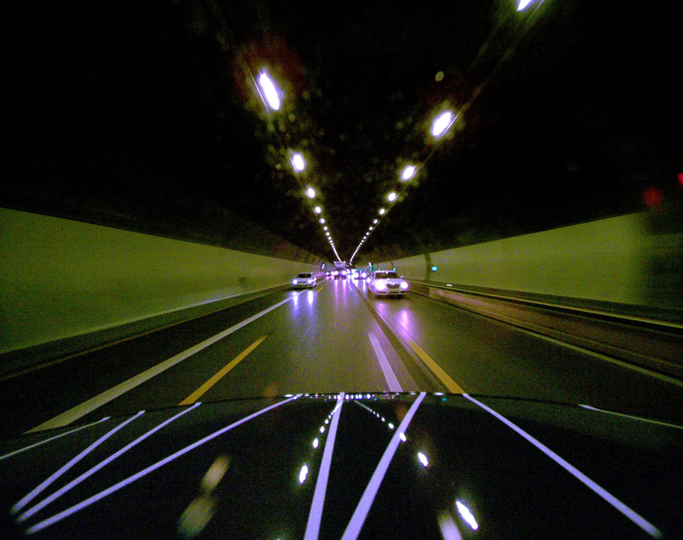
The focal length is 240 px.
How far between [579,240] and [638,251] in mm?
1934

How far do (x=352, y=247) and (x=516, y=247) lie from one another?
58.0m

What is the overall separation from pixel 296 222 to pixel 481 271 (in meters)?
15.9

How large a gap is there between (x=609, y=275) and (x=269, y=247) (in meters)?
20.7

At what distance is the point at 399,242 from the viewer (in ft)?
112

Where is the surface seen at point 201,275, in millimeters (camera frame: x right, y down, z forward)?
(-7160, 137, 12160)

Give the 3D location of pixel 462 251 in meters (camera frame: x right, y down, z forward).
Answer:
(9.52, -1.66, 19.01)

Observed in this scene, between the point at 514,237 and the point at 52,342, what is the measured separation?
18231 mm

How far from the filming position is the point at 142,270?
8556 millimetres

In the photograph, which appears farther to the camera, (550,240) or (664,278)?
(550,240)

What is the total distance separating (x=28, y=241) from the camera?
541 cm

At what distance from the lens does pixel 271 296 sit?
16.6 metres

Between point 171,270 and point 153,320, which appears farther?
point 171,270

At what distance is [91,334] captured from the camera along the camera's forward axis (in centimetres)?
655

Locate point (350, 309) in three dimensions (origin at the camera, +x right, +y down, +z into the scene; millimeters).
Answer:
(311, 1527, 9860)

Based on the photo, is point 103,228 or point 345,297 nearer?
point 103,228

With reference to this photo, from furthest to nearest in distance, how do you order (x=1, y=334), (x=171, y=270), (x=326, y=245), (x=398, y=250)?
(x=326, y=245)
(x=398, y=250)
(x=171, y=270)
(x=1, y=334)

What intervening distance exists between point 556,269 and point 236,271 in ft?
57.6

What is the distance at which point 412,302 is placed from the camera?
37.5 feet

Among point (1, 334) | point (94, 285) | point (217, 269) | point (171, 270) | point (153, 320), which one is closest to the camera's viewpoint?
point (1, 334)

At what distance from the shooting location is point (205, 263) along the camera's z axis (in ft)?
40.8

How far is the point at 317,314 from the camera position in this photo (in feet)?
30.1

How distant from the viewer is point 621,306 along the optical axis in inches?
318
